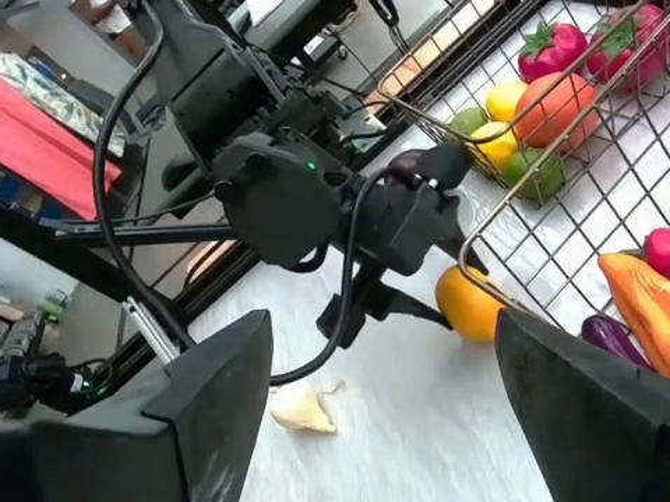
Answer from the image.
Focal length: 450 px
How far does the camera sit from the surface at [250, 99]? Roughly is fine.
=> Approx. 0.31 m.
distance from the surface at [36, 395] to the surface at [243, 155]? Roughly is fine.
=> Approx. 0.70 m.
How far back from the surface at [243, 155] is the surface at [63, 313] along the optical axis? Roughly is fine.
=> Approx. 3.63 m.
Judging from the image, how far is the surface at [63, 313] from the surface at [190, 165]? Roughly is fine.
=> Approx. 3.60 m.
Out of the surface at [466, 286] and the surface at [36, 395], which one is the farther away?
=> The surface at [36, 395].
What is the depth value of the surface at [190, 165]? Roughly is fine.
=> Approx. 0.98 m.
